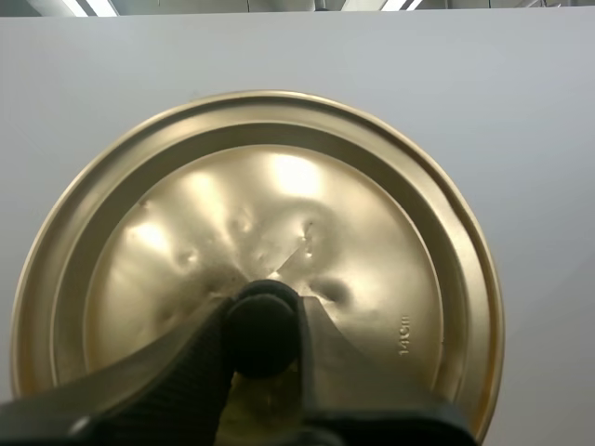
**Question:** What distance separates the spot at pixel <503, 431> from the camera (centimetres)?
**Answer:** Approximately 46.7 cm

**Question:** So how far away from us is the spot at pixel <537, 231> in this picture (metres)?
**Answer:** Approximately 0.468 m

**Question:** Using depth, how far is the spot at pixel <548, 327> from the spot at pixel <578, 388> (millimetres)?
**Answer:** Approximately 93 mm

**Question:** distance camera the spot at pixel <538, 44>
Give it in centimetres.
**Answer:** Approximately 43.6 cm

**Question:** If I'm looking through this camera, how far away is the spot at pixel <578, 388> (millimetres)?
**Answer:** Approximately 477 mm

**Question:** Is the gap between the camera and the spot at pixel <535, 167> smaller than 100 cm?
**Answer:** Yes

